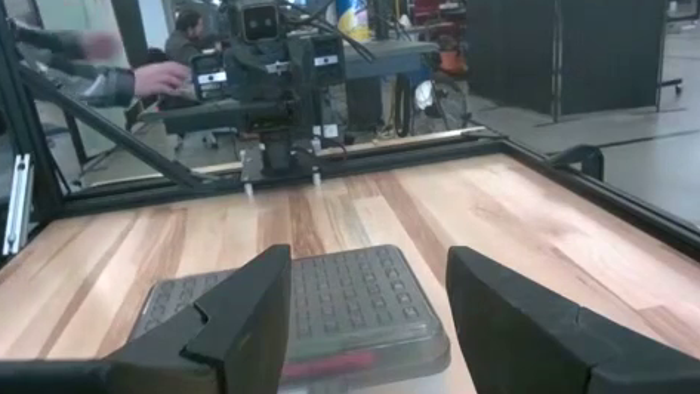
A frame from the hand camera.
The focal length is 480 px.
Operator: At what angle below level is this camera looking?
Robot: 22 deg
